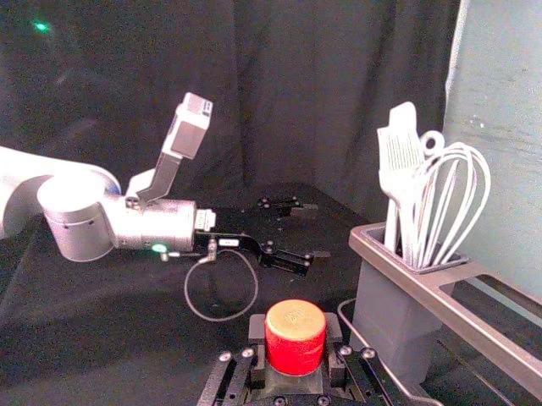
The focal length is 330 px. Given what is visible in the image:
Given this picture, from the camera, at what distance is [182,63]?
2.286ft

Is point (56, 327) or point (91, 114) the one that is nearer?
point (56, 327)

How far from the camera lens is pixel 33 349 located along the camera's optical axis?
0.357 meters

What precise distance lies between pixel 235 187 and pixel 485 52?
2.083 ft

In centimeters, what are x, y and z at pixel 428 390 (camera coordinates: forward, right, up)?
(32.8, 15.7, -18.6)

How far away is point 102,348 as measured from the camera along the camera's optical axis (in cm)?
35.8

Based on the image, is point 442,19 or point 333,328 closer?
point 333,328

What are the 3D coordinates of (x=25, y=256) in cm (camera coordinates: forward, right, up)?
(51.5, -38.1, -8.3)

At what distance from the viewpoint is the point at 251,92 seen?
77.3cm

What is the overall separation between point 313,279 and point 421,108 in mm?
554

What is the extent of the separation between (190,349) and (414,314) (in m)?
0.239

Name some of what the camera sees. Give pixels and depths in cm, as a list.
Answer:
- red cap (295, 339): 13.0 cm

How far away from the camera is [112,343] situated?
1.195 ft

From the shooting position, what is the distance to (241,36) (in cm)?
71.1

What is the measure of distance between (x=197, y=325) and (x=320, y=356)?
11.15 inches

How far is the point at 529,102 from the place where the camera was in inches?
25.46

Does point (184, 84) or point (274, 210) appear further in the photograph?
point (184, 84)

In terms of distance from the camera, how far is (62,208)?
313 mm
